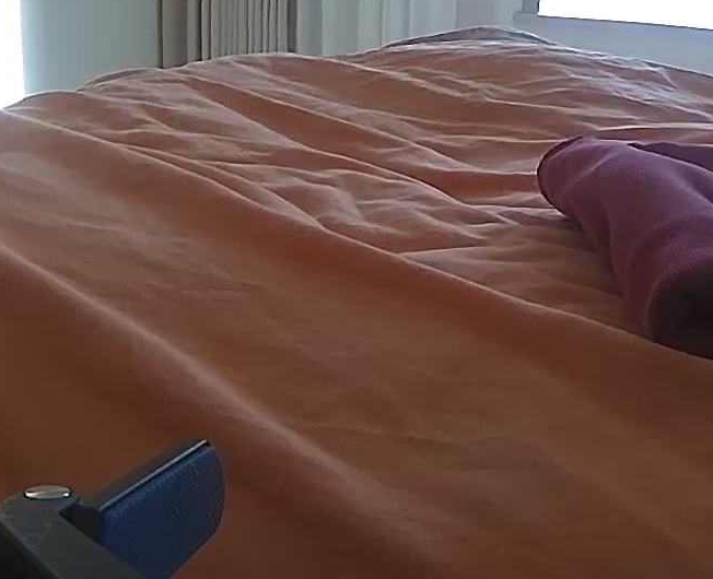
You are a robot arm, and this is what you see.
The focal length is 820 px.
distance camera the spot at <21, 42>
217 cm.
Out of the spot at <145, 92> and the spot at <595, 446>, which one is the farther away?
The spot at <145, 92>.
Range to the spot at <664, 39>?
271 cm.
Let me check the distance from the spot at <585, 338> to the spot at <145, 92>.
51 cm.
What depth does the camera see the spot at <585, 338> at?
26 cm.
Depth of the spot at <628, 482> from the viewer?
21 cm.
